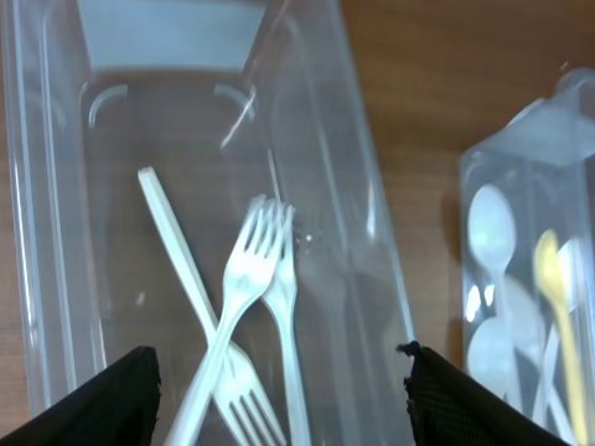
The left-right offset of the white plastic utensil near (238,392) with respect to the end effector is 2.6 cm to the left.
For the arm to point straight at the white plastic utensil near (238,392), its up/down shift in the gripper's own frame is 11.2 cm down.
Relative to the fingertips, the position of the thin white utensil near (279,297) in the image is higher.
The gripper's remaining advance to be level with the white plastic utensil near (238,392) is 9.1 cm.
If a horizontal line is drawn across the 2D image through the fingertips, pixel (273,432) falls below it.
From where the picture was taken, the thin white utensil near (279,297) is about 24.4 cm away.
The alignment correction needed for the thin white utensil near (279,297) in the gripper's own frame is 0.4 cm to the left and 7.5 cm down.
